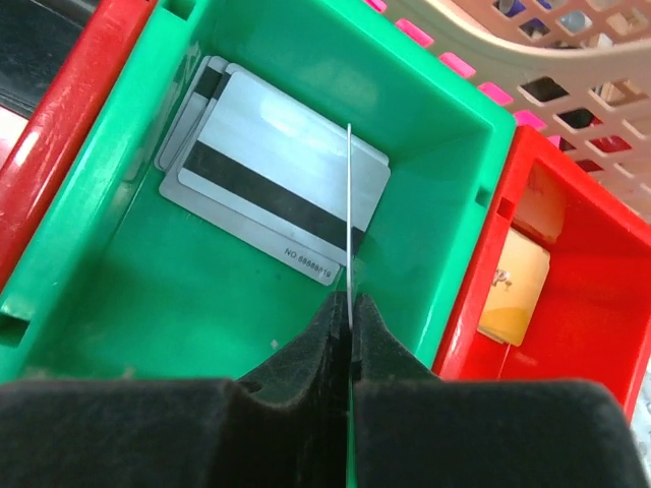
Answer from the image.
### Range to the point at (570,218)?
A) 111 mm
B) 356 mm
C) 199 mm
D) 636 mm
C

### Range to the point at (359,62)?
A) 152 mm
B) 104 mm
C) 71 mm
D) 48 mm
A

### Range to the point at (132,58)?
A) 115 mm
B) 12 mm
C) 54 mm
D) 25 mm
A

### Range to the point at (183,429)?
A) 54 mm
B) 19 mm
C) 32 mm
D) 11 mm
C

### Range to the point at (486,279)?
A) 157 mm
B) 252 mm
A

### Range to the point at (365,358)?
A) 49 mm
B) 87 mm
B

